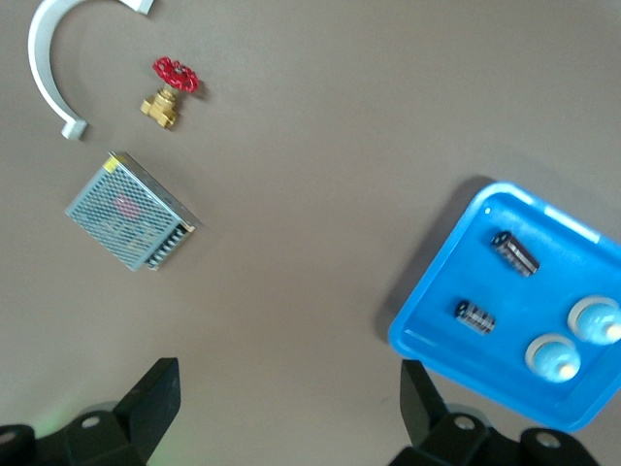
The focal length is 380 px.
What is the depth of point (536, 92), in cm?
45.6
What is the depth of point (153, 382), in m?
0.13
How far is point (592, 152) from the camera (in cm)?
47.2
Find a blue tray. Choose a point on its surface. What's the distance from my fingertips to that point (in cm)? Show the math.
Where the fingertips would meet: pixel (289, 379), depth: about 16.4 cm
Blue tray: pixel (580, 261), depth: about 50.9 cm
Ahead = object depth - fingertip depth = 50.9 - 16.4 = 34.5 cm
Right of the fingertips: about 37.5 cm
Down from the fingertips: about -2.9 cm
Total distance = sqrt(ahead^2 + right^2 + down^2) = sqrt(34.5^2 + 37.5^2 + (-2.9)^2) = 51.0 cm
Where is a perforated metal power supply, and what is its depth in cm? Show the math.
Position in the image: (123, 208)
Edge pixels: (92, 180), (173, 251)
Span in pixels = sqrt((173 - 92)^2 + (251 - 180)^2) = 108 px
True span: about 12.9 cm
Distance = focal length * true span / span in pixels = 380 * 12.9 / 108 = 45.4 cm
